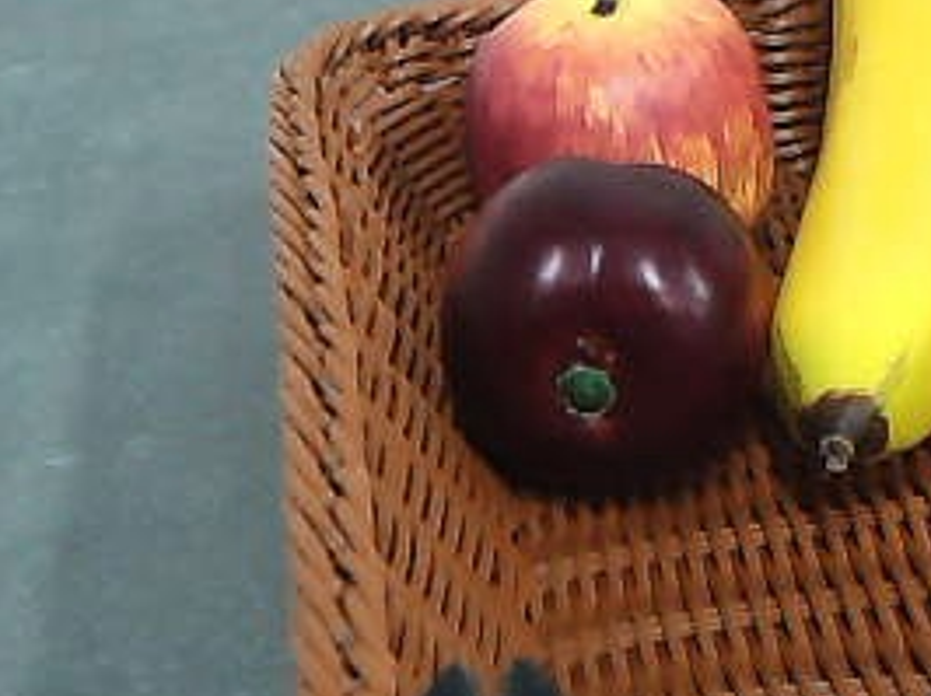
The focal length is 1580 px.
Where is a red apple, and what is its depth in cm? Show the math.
Location: (631, 68)
Opposite edges: (471, 74), (767, 108)
Size in pixels = √((767 - 471)² + (108 - 74)²) = 298 px
Physical size ≈ 6.6 cm
Depth = focal length · physical size / size in pixels = 1580 · 6.6 / 298 = 35.0 cm
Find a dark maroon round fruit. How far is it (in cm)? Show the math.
Location: (610, 292)
Opposite edges: (591, 489), (619, 165)
Size in pixels = √((619 - 591)² + (489 - 165)²) = 325 px
Physical size ≈ 6.2 cm
Depth = focal length · physical size / size in pixels = 1580 · 6.2 / 325 = 30.1 cm
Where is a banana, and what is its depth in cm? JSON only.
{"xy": [880, 295], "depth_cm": 29.1}
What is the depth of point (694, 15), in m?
0.348
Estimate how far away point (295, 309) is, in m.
0.292
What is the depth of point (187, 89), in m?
0.538
